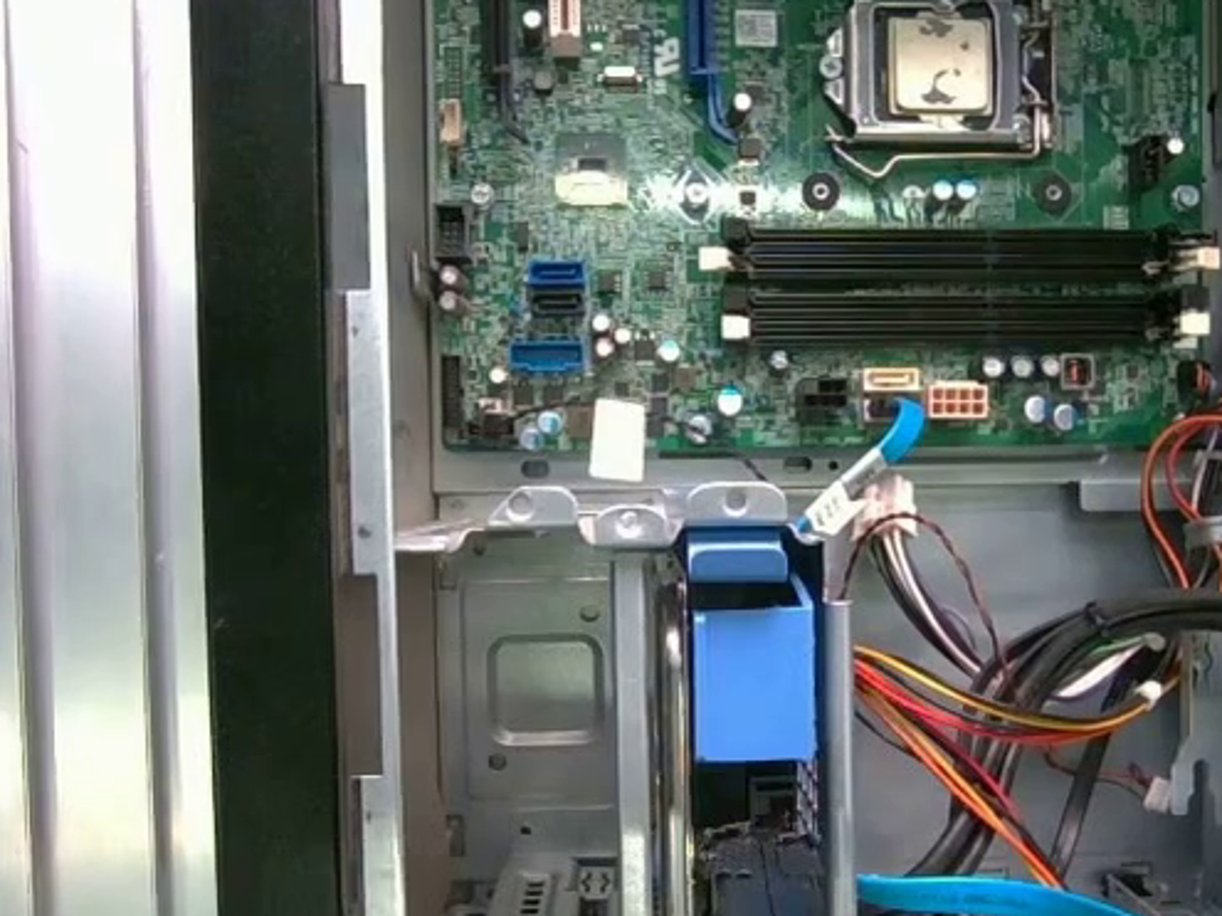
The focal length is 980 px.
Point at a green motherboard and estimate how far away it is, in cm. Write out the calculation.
Position in the image: (781, 171)
Opposite edges: (433, 180), (1201, 180)
Size in the image = 1201 - 433 = 768 px
Physical size ≈ 24.4 cm
Distance = focal length × physical size / size in the image = 980 × 24.4 / 768 = 31.1 cm
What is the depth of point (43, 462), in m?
0.31
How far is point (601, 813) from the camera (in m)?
0.32
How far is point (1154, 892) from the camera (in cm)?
32.3
